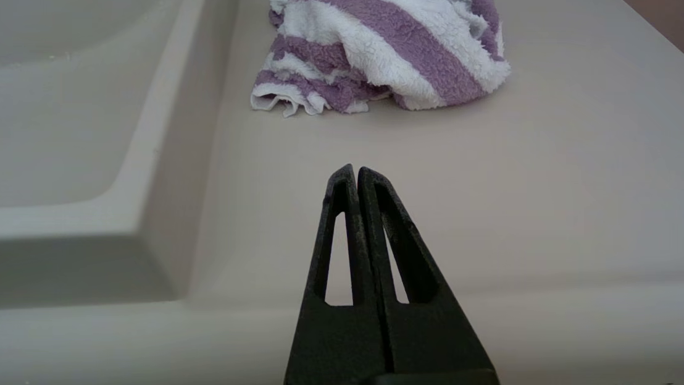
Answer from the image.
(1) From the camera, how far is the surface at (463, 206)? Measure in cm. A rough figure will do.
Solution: 24
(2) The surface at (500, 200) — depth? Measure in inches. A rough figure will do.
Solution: 9
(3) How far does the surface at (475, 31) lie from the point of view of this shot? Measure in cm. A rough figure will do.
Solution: 27
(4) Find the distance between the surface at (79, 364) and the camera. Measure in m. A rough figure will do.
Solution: 0.17
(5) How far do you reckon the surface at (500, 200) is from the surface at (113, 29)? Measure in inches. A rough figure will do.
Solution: 14
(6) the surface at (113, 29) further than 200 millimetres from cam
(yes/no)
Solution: Yes
